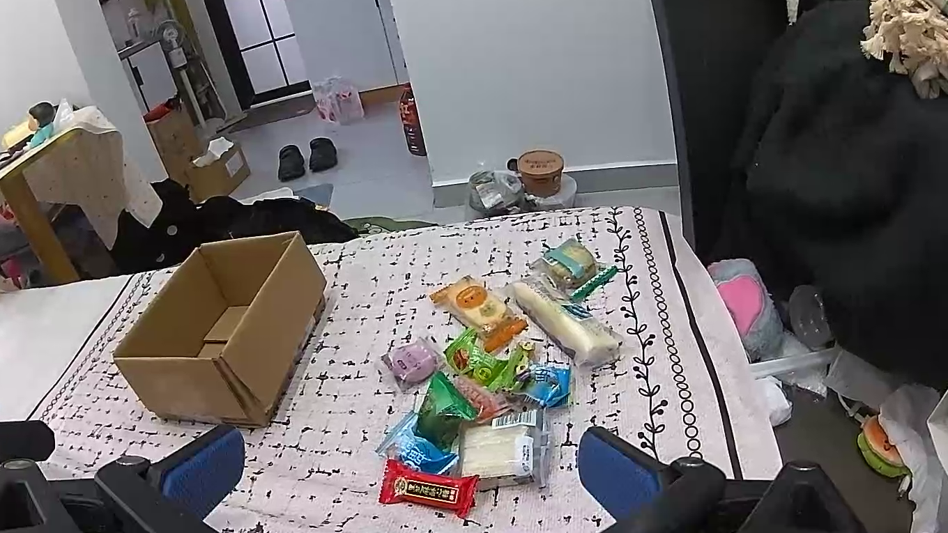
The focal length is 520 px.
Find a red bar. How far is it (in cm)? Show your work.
Pixel: (429, 487)
Edges: (383, 480), (474, 499)
Size in the image = √((474 − 383)² + (499 − 480)²) = 93 px
Actual size ≈ 7.0 cm
Distance = focal length × actual size ÷ size in the image = 520 × 7.0 ÷ 93 = 39.1 cm
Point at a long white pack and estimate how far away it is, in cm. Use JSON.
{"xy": [562, 315], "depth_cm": 44.6}
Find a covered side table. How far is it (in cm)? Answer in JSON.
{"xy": [40, 172], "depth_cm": 125.7}
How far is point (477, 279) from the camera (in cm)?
56.3
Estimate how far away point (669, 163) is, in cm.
144.9
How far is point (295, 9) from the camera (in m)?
2.396
